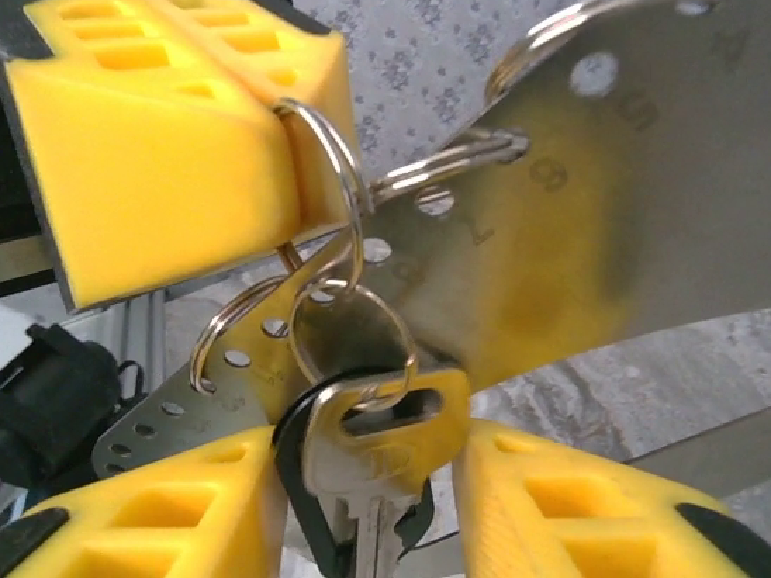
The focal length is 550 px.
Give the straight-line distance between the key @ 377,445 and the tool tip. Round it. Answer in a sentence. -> Right now, the key @ 377,445 is 0.01 m from the gripper tips.
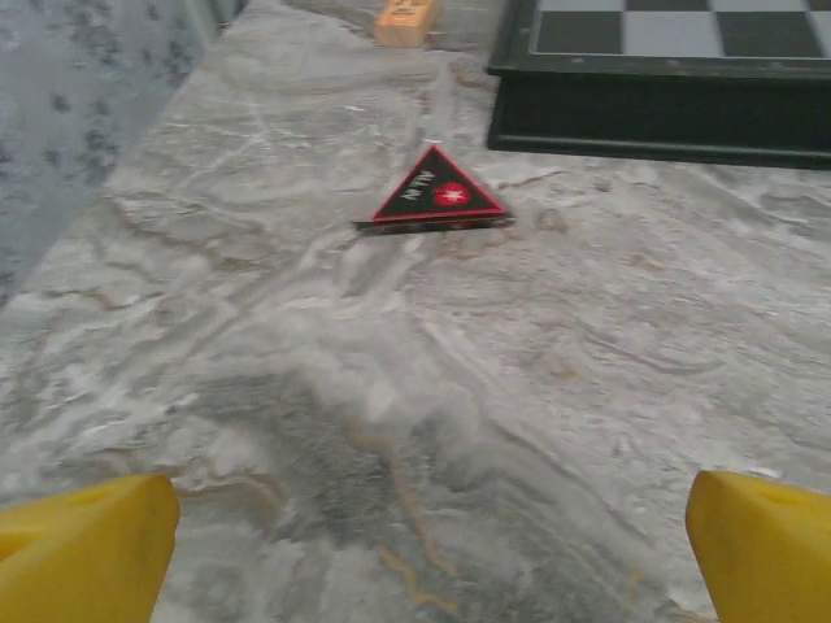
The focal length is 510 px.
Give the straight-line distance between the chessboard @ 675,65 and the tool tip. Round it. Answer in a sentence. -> Right now, the chessboard @ 675,65 is 0.22 m from the gripper tips.
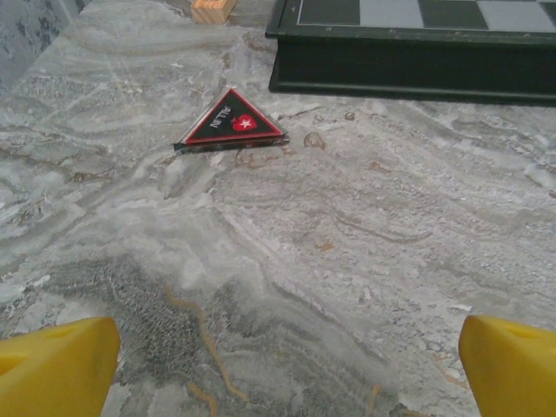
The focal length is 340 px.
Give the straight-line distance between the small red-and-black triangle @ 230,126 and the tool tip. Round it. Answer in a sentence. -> Right now, the small red-and-black triangle @ 230,126 is 0.15 m from the gripper tips.
